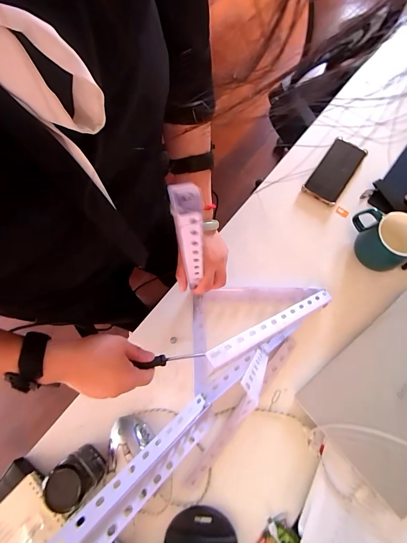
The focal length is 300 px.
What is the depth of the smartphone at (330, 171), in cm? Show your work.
Edge pixels: (352, 143), (316, 198)
True size across the line of sight ≈ 14.3 cm
Size in the image = √((352 - 316)² + (198 - 143)²) = 66 px
Depth = focal length × true size / size in the image = 300 × 14.3 / 66 = 65.0 cm
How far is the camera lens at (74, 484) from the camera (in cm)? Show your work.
Edge pixels: (98, 451), (48, 508)
True size across the line of sight ≈ 11.4 cm
Size in the image = √((98 - 48)² + (508 - 451)²) = 76 px
Depth = focal length × true size / size in the image = 300 × 11.4 / 76 = 45.0 cm
